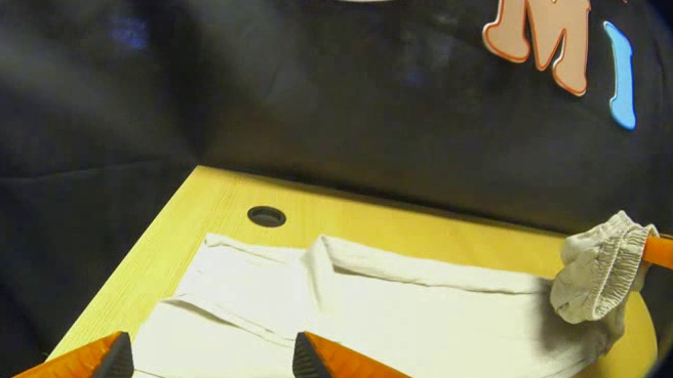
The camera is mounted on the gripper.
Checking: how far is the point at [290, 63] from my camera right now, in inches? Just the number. 16
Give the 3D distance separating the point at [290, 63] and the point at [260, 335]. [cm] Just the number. 37
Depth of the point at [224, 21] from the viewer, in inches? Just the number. 14
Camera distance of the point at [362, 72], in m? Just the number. 0.42
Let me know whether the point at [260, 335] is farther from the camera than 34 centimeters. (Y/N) N
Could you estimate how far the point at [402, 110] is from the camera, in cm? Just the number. 46
